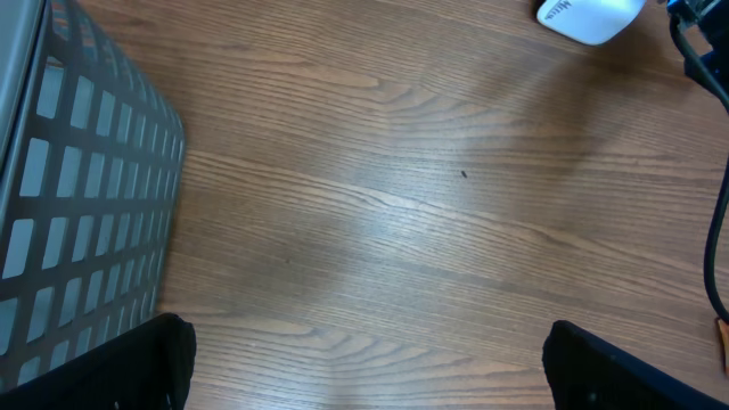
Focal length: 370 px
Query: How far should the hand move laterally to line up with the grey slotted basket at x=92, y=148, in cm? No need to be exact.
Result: Left by 15 cm
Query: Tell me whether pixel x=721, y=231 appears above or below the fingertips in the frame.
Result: Above
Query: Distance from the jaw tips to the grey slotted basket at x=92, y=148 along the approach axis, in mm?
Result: 130 mm
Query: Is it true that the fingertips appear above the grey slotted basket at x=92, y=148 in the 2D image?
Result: No
